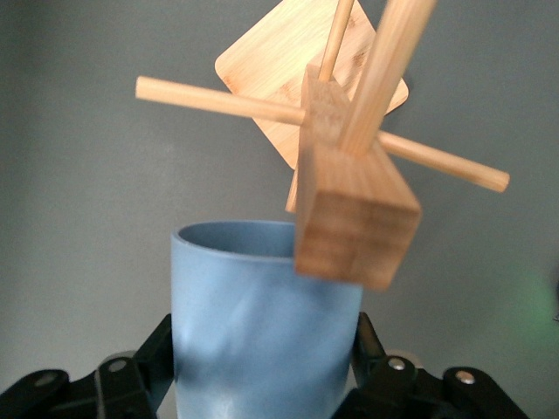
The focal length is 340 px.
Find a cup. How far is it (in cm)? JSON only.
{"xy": [265, 332], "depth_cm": 10.6}
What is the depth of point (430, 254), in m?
0.481
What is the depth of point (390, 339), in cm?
56.2
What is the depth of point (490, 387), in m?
0.096
